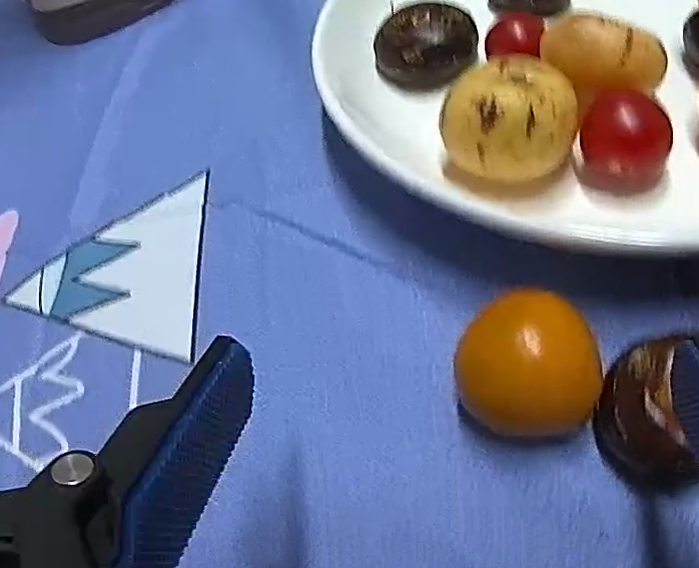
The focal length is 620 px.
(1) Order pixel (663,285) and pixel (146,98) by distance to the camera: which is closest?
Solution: pixel (663,285)
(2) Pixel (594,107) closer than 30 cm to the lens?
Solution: yes
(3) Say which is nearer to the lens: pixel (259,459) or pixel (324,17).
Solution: pixel (259,459)
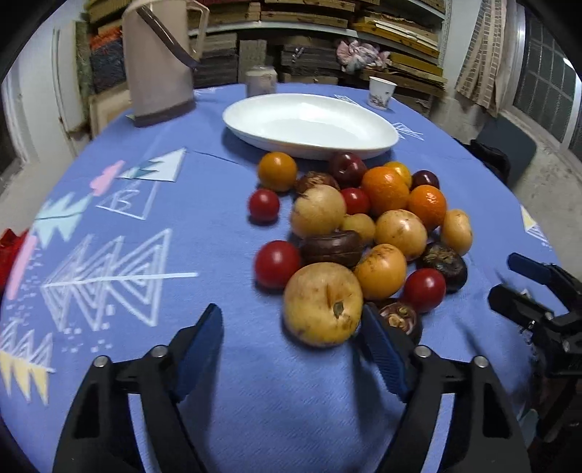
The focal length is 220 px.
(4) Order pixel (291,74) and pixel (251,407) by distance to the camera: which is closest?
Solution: pixel (251,407)
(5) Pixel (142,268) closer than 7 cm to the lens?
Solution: no
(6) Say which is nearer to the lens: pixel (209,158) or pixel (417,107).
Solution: pixel (209,158)
